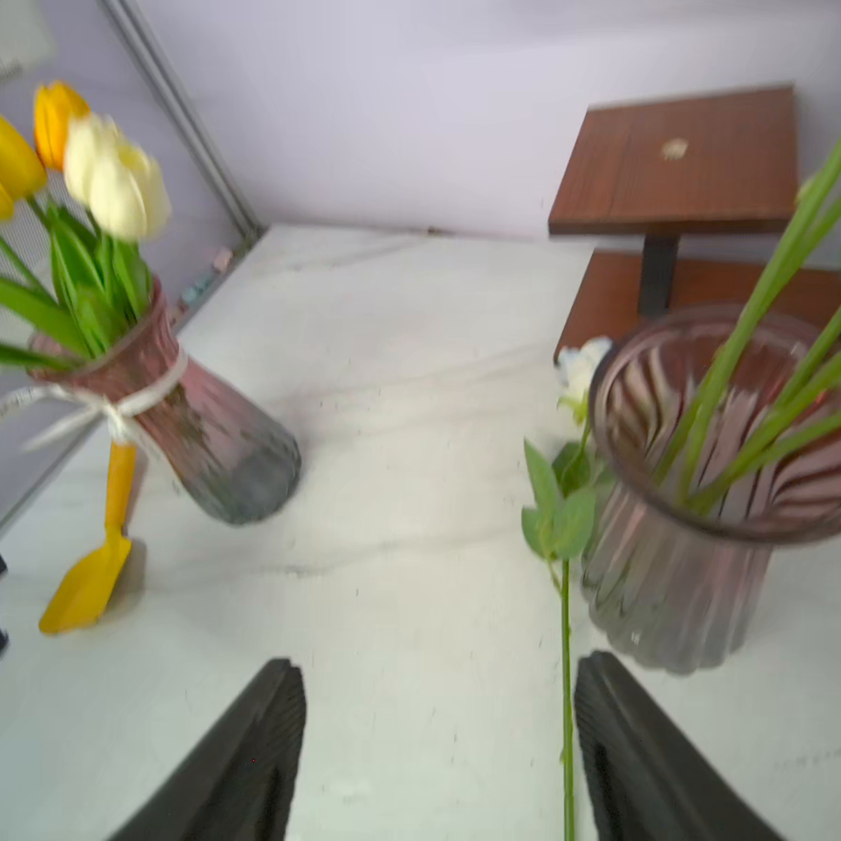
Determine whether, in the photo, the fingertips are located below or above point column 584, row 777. above
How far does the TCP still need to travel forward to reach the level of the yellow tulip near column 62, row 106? 249mm
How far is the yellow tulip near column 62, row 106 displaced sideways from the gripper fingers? 216mm left
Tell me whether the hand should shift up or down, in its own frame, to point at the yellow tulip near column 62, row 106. up
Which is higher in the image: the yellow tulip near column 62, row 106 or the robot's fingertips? the yellow tulip near column 62, row 106
